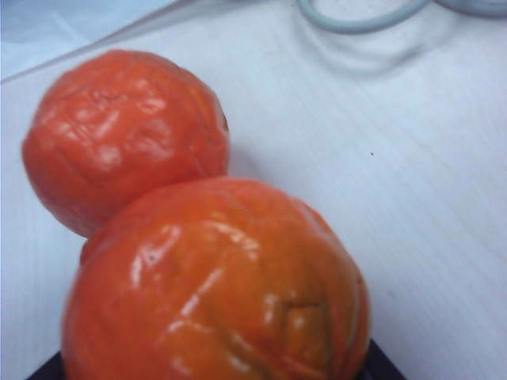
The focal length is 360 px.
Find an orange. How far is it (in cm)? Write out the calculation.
Position in the image: (127, 126)
Edge pixels: (28, 175), (212, 92)
Apparent size = √((212 − 28)² + (175 − 92)²) = 202 px
Physical size ≈ 6.8 cm
Distance = focal length × physical size ÷ apparent size = 360 × 6.8 ÷ 202 = 12.1 cm
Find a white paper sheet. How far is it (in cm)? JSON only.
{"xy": [41, 29], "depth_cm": 22.7}
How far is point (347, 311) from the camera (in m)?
0.08
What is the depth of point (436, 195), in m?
0.16
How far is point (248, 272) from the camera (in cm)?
7.1
